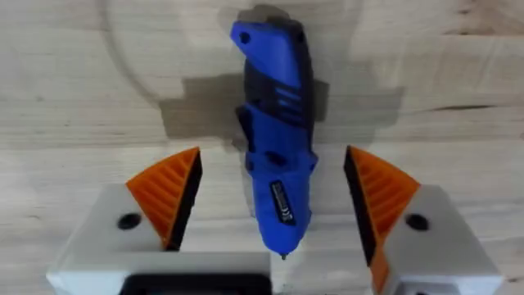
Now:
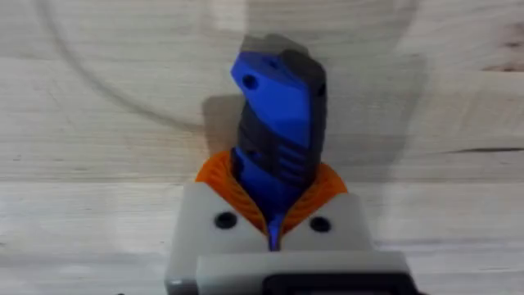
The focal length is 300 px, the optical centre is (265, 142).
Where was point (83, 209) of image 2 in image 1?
[116, 176]
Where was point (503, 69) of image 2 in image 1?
[460, 33]
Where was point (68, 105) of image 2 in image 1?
[115, 72]
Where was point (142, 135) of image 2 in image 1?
[173, 99]
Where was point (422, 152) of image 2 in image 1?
[404, 110]
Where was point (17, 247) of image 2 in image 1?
[52, 219]
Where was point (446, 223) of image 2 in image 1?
[435, 185]
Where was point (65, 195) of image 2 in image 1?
[102, 161]
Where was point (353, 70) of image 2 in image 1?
[342, 36]
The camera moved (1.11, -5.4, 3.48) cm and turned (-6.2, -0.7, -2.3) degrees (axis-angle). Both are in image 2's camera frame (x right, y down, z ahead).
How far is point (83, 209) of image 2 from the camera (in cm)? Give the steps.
Match in image 1: (116, 176)
Lens distortion: small
With the camera's turn undone = (116, 176) rotated by (6.2, 0.7, 2.3) degrees = (121, 137)
Disparity in y = 137 - 209 = -72 px
Pixels from centre = 137 - 142 = -5 px
Depth = (focal length * move down - pixels from centre * move ahead) / disparity = (300 * (-5.4) - (-5) * 3.48) / (-72) = (-1620 - (-17.4)) / (-72) = -1602.6 / (-72) = 22.3 cm
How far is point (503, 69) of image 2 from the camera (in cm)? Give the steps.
Match in image 1: (460, 33)
Lens distortion: small
With the camera's turn undone = (460, 33) rotated by (6.2, 0.7, 2.3) degrees = (480, 2)
Disparity in y = 2 - 69 = -67 px
Pixels from centre = 2 - 142 = -140 px
Depth = (focal length * move down - pixels from centre * move ahead) / disparity = (300 * (-5.4) - (-140) * 3.48) / (-67) = (-1620 - (-487.2)) / (-67) = -1132.8 / (-67) = 16.9 cm
